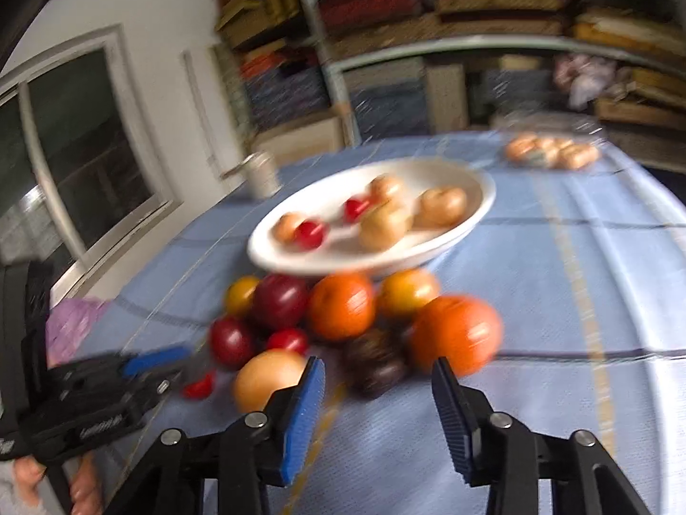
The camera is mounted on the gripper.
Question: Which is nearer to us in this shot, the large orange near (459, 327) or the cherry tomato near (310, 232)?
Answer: the large orange

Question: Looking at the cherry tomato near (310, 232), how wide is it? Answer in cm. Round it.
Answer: 3 centimeters

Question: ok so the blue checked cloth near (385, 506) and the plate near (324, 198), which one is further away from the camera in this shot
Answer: the plate

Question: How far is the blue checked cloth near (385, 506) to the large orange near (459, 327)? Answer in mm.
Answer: 96 millimeters

